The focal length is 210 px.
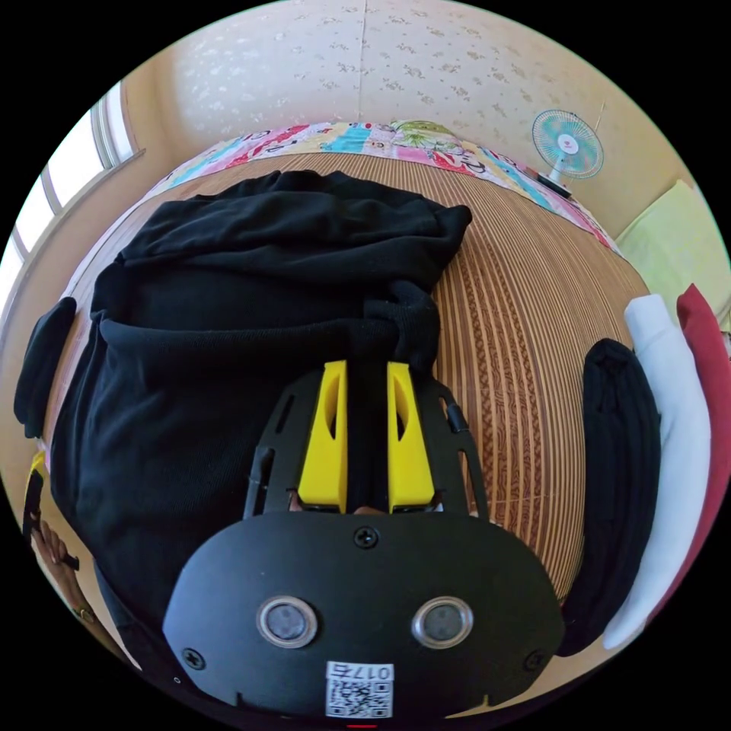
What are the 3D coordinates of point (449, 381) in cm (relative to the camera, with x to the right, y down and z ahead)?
(7.0, 0.8, 17.0)

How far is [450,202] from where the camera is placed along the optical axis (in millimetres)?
302

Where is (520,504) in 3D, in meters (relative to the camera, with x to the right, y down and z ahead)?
(0.127, 0.109, 0.126)

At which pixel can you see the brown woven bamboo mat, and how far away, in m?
(518,342), 0.185 m

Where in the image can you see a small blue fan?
(568,145)

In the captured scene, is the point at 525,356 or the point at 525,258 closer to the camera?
the point at 525,356

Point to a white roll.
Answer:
[674,426]

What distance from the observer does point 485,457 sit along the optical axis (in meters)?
0.143

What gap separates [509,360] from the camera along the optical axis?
0.176 metres

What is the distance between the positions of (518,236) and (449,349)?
32.0cm

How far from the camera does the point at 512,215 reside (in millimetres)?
320

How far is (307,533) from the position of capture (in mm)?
44

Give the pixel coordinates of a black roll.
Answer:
(620,457)

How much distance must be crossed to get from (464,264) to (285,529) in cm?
28.8

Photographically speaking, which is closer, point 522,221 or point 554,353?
point 554,353

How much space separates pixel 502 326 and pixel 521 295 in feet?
0.240

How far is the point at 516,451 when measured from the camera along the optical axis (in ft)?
0.472

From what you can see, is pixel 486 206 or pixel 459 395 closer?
pixel 459 395

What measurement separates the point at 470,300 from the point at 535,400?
121mm

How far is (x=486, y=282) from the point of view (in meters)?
0.214

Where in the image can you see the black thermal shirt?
[251,336]

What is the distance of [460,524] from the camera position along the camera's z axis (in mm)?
45
